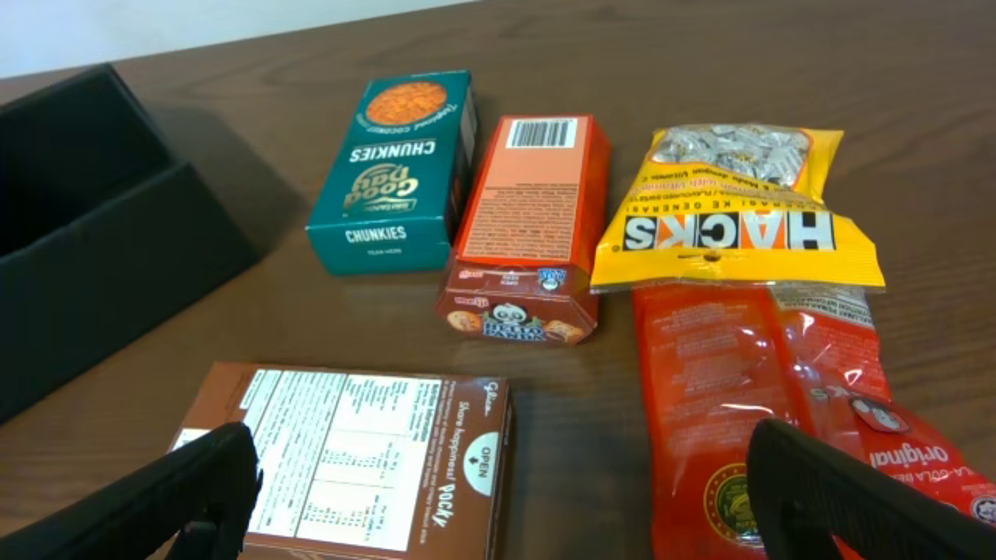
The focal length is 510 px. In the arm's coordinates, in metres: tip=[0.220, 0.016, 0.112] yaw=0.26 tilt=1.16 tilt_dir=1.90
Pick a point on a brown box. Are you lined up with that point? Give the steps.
Brown box: pixel (517, 296)
Where the gripper would land if lowered straight down: below the picture
Error right in the picture: about -0.002 m
Error up in the picture: about 0.111 m
Picture right, in the arm's axes = (cos(yaw), sin(yaw)) = (cos(0.26), sin(0.26)) = (0.966, 0.257)
Picture up, in the arm's axes = (-sin(yaw), cos(yaw)) = (-0.257, 0.966)
Move = error right * picture right + error up * picture up = -0.002 * (0.966, 0.257) + 0.111 * (-0.257, 0.966) = (-0.030, 0.107) m
Goal = tip + move = (0.220, 0.016) + (-0.030, 0.107) = (0.190, 0.123) m
Distance to move = sqrt((-0.030)^2 + 0.107^2) = 0.111 m
Lined up (within 0.02 m)? 0.111 >= 0.02, so no
